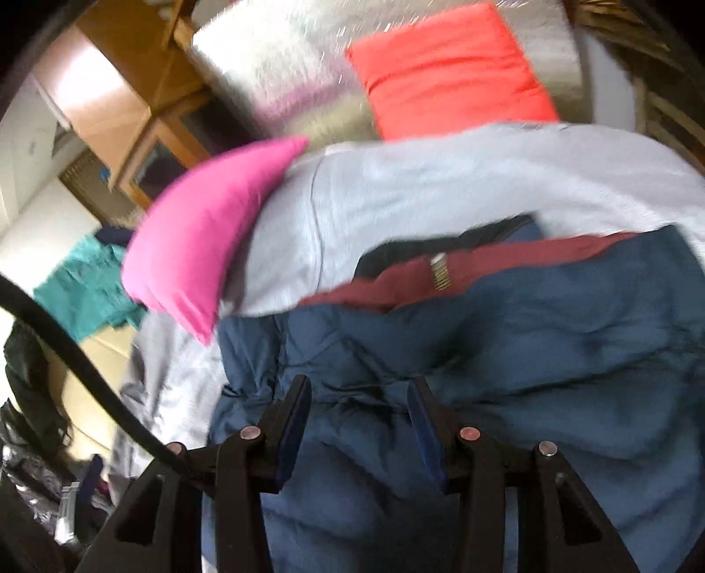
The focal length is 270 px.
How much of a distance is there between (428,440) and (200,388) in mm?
399

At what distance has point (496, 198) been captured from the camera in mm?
275

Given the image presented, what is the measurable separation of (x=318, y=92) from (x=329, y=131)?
0.14 meters

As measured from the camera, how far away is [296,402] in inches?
3.73

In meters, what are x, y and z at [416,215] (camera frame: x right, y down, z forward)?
(0.079, -0.121, 0.334)

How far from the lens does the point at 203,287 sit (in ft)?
1.25

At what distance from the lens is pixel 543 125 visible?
0.31 m

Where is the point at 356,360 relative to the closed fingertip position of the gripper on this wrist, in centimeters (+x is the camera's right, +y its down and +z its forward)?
(0.0, -0.1, 5.3)

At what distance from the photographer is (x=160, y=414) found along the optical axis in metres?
0.41

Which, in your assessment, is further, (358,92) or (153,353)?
(358,92)

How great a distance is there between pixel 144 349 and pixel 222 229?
378 mm

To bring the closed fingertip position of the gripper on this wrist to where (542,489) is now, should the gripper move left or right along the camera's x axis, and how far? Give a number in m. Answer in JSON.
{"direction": "right", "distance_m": 0.049}

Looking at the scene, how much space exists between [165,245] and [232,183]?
0.509 feet

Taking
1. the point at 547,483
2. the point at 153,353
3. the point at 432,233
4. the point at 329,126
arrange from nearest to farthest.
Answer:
1. the point at 547,483
2. the point at 432,233
3. the point at 153,353
4. the point at 329,126

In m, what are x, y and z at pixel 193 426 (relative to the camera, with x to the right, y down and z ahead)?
(-0.246, 0.179, 0.330)

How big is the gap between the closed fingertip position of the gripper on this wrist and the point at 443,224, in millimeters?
244

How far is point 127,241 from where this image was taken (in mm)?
601

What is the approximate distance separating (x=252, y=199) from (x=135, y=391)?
51.1 cm

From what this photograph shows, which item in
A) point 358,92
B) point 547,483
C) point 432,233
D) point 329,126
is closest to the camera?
point 547,483

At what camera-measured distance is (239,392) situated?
0.22m

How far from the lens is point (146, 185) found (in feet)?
2.23

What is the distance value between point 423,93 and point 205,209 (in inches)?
18.82

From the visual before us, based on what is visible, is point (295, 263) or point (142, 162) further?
point (142, 162)

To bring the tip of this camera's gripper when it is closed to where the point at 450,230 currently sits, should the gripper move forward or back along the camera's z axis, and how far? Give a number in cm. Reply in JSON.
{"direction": "forward", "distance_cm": 16.3}

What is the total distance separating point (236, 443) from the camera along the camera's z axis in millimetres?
69

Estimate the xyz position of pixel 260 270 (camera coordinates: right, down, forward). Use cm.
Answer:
(-15.9, -6.4, 43.3)

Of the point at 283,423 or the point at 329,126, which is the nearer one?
the point at 283,423
